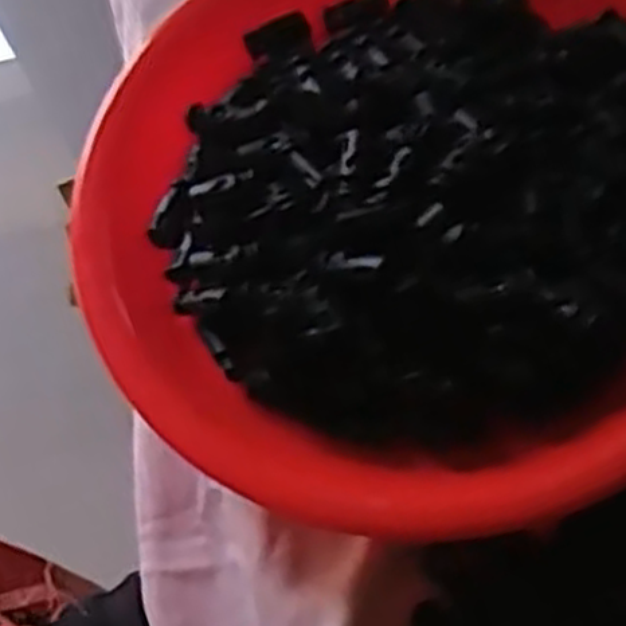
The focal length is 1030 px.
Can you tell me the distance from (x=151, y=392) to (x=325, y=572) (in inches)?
3.49

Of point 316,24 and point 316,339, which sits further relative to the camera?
point 316,24

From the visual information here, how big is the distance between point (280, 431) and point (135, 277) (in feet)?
0.275

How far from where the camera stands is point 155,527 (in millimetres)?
417

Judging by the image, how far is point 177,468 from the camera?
0.420m

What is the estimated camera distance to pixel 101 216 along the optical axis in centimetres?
40.3

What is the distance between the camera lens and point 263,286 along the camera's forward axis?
379 mm

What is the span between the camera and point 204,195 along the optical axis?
0.406m

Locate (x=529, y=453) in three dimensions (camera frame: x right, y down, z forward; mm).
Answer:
(76, 49, 356)

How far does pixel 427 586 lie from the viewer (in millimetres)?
356

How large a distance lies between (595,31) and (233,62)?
14.7cm

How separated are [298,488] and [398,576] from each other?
0.160ft

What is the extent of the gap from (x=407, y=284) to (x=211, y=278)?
0.255ft

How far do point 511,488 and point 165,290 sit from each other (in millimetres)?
152

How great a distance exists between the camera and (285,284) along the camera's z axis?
37.4 centimetres

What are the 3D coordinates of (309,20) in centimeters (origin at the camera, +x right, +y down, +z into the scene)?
(-0.1, -12.0, 44.1)

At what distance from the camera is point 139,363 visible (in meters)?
0.375

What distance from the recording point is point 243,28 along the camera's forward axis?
44.0cm

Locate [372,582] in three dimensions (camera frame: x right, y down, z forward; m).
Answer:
(0.021, 0.094, 0.354)
